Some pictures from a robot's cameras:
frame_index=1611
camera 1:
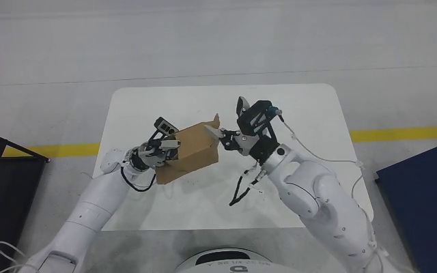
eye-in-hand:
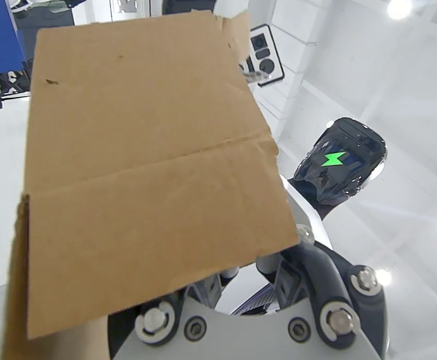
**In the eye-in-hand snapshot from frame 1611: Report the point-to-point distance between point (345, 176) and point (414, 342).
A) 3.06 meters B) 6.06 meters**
B) 6.06 meters

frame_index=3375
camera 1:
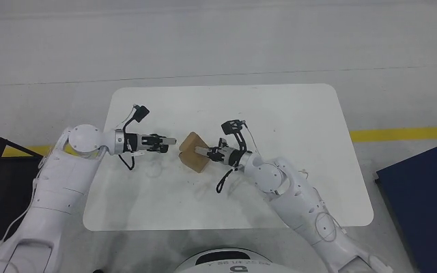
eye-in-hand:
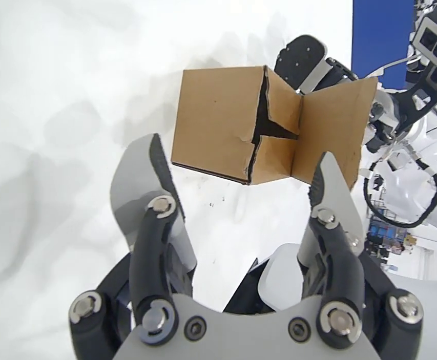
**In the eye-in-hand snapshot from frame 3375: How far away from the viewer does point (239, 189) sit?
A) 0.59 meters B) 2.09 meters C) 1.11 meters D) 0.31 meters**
D) 0.31 meters

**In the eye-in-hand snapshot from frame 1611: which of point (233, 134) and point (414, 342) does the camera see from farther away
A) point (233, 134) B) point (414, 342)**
B) point (414, 342)

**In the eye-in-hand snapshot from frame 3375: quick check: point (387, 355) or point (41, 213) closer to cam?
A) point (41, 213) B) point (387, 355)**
B) point (387, 355)

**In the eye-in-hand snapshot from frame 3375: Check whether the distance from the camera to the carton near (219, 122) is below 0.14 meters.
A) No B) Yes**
A) No

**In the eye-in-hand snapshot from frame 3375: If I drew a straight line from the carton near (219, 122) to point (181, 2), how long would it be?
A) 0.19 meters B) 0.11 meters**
B) 0.11 meters

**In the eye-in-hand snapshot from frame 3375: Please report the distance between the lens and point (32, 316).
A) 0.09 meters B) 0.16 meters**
B) 0.16 meters

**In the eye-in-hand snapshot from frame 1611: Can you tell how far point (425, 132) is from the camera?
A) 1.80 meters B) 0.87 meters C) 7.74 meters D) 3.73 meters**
D) 3.73 meters

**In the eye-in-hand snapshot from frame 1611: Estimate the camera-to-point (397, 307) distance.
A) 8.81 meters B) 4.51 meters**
B) 4.51 meters

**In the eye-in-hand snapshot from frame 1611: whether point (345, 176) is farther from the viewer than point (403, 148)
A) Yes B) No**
B) No

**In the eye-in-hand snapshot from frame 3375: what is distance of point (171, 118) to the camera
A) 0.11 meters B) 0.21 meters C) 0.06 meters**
B) 0.21 meters

